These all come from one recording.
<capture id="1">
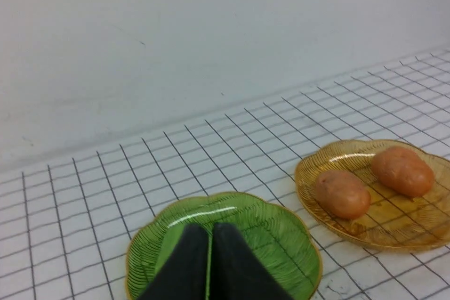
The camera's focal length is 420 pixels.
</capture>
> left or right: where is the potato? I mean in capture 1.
Right
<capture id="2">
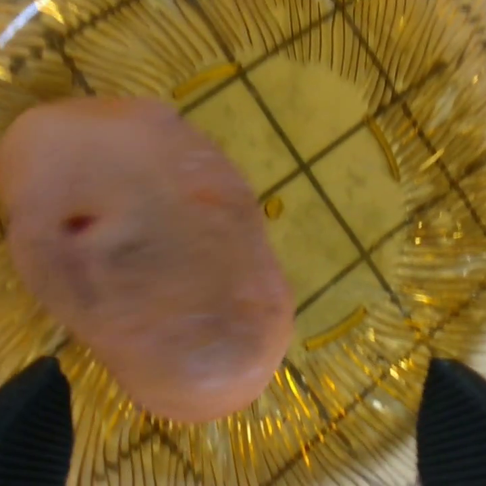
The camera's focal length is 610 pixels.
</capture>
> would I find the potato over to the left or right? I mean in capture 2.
Left
